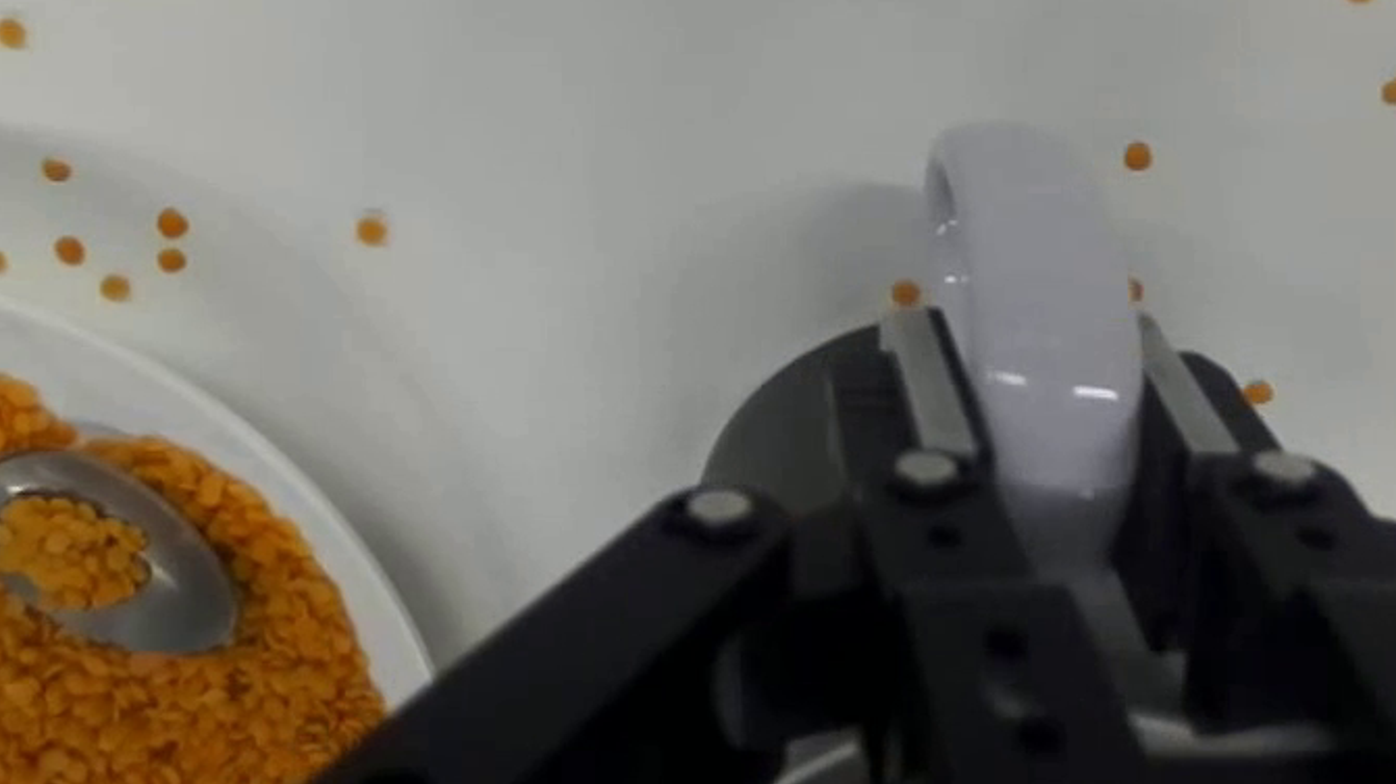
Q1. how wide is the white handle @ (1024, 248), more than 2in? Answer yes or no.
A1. No

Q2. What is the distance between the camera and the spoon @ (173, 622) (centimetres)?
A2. About 23.6cm

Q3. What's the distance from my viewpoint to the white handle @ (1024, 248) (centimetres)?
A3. About 15.4cm

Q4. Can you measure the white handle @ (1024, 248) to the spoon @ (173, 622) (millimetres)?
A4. About 162mm

